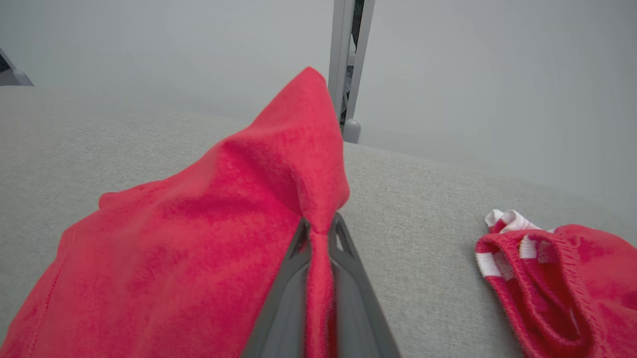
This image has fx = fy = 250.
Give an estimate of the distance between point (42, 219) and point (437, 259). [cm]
34.2 cm
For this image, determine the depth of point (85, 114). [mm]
346 mm
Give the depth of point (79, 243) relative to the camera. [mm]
162 mm
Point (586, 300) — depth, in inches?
5.4 in
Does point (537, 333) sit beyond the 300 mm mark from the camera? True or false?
false
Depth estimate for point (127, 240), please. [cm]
14.8 cm
